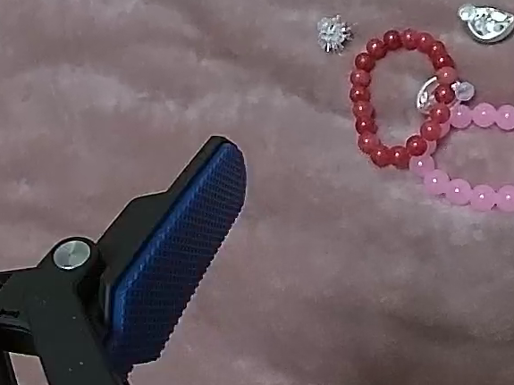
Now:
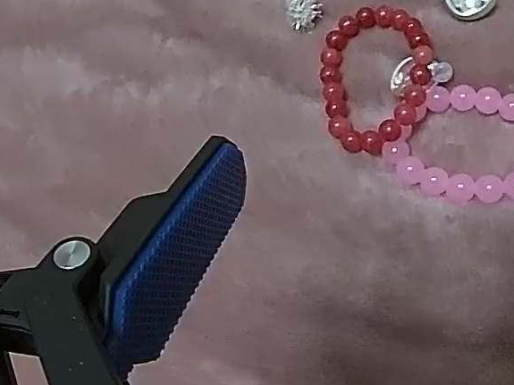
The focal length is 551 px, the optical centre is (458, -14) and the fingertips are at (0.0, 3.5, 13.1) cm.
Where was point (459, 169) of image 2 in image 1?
[482, 180]
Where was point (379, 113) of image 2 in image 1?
[405, 130]
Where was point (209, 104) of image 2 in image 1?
[246, 119]
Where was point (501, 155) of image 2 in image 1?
out of view
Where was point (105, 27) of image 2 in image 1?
[141, 45]
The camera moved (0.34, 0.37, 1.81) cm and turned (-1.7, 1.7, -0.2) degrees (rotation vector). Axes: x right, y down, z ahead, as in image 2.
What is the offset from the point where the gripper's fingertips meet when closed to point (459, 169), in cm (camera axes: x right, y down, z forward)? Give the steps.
Match in image 1: (482, 180)
Lens distortion: small
Corrected for the turn = (482, 180) rotated by (1.7, -1.7, 0.2) degrees = (465, 162)
Parallax in y = 162 - 169 = -7 px, too small to triangulate
Estimated depth ≈ 22.2 cm
Right of the camera ≈ 0.0 cm
Down from the camera ≈ 7.7 cm
Offset = (right, down, depth) - fingertips = (0.0, 7.7, 22.2) - (0.0, 3.5, 13.1) = (0.0, 4.2, 9.1) cm
Would closing now pinch that exact spot? no
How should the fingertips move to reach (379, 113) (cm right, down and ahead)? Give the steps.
Match in image 1: (405, 130)
Lens distortion: small
Corrected for the turn = (405, 130) rotated by (1.7, -1.7, 0.2) degrees = (388, 113)
Parallax in x = 388 - 379 = 9 px, too small to triangulate
Estimated depth ≈ 24.2 cm
Right of the camera ≈ -3.6 cm
Down from the camera ≈ 5.8 cm
Offset = (right, down, depth) - fingertips = (-3.6, 5.8, 24.2) - (0.0, 3.5, 13.1) = (-3.6, 2.3, 11.1) cm
Would closing now pinch that exact spot? no
